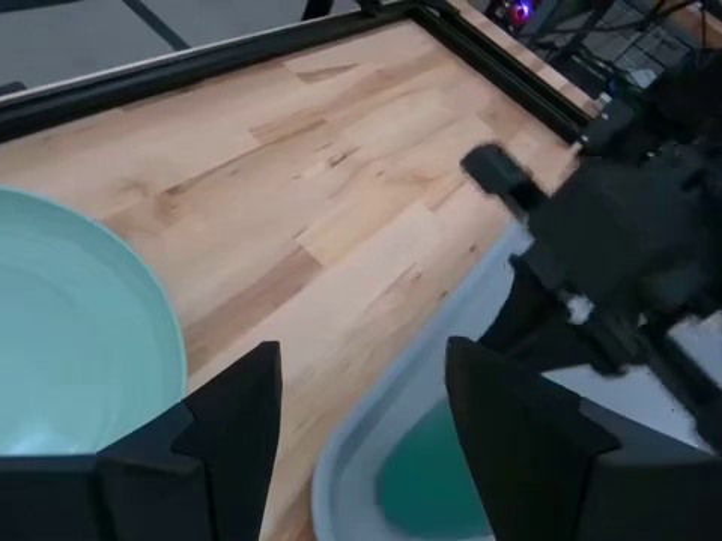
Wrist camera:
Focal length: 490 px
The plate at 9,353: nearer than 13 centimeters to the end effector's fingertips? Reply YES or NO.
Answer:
NO
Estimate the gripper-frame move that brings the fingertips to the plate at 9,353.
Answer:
left 18.9 centimeters / down 8.3 centimeters / forward 15.1 centimeters
